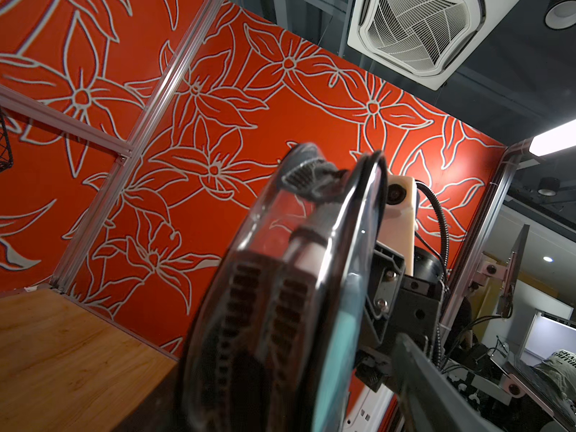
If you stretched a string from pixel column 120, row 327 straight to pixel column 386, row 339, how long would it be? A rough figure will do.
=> about 33 inches
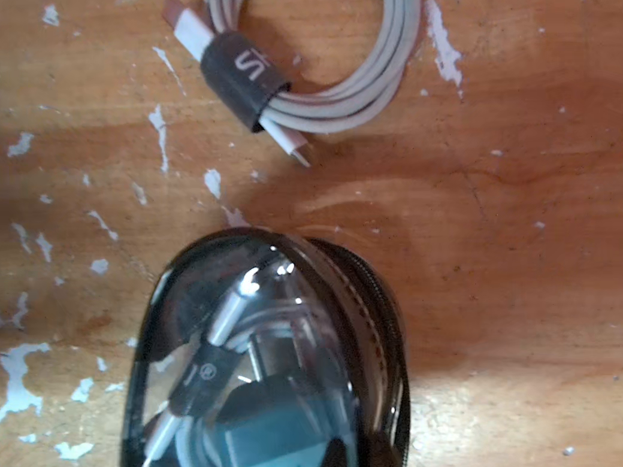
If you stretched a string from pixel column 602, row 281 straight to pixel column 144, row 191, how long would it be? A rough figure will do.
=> about 6 inches
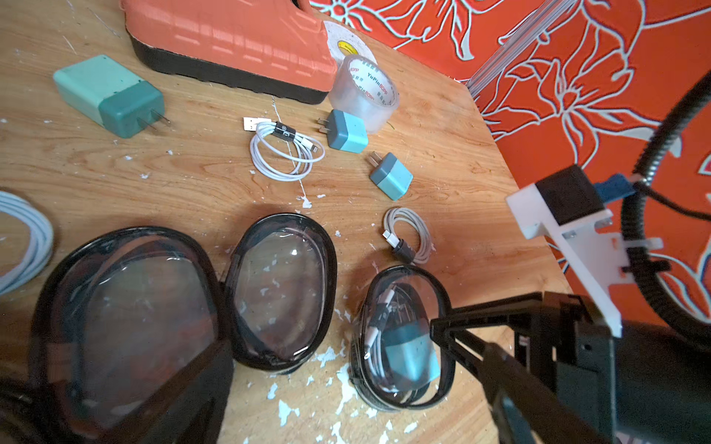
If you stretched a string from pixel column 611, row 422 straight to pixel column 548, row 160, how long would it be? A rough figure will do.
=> about 26 inches
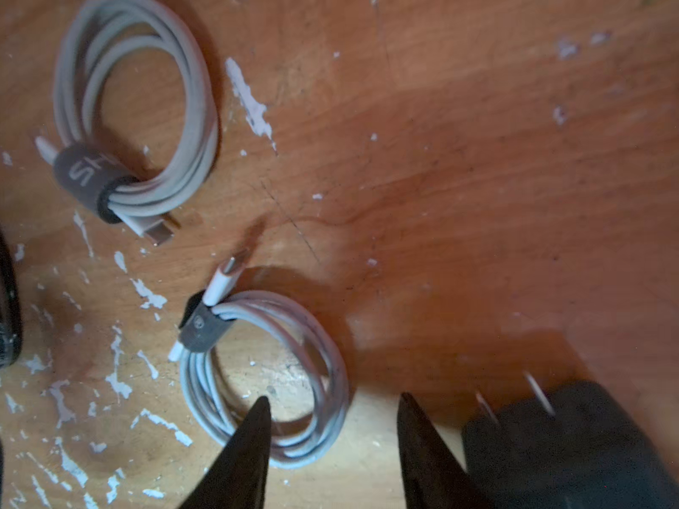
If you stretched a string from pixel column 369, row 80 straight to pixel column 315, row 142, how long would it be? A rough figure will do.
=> about 1 inch
